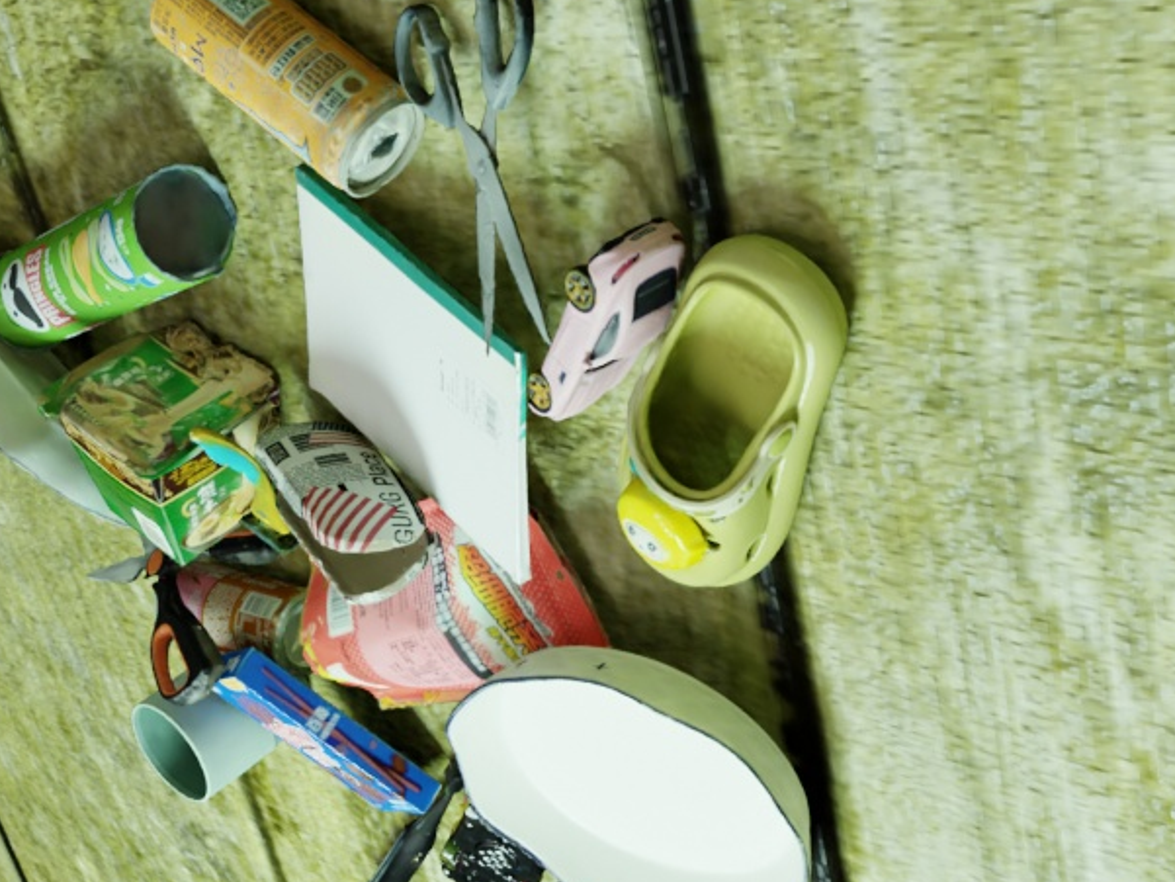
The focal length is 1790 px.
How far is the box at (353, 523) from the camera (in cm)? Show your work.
Edge pixels: (285, 423), (400, 589)
Real size: about 11.3 cm
Size in the image = sqrt((400 - 285)^2 + (589 - 423)^2) = 202 px
Depth = focal length * real size / size in the image = 1790 * 11.3 / 202 = 100.1 cm
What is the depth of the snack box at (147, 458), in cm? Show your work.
Edge pixels: (110, 348), (233, 532)
Real size: about 13.9 cm
Size in the image = sqrt((233 - 110)^2 + (532 - 348)^2) = 221 px
Depth = focal length * real size / size in the image = 1790 * 13.9 / 221 = 112.6 cm
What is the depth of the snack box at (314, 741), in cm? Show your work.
Edge pixels: (226, 663), (426, 809)
Real size: about 16.3 cm
Size in the image = sqrt((426 - 226)^2 + (809 - 663)^2) = 248 px
Depth = focal length * real size / size in the image = 1790 * 16.3 / 248 = 117.6 cm
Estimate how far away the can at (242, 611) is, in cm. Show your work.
Edge pixels: (158, 592), (301, 629)
Real size: about 10.0 cm
Size in the image = sqrt((301 - 158)^2 + (629 - 592)^2) = 148 px
Depth = focal length * real size / size in the image = 1790 * 10.0 / 148 = 120.9 cm
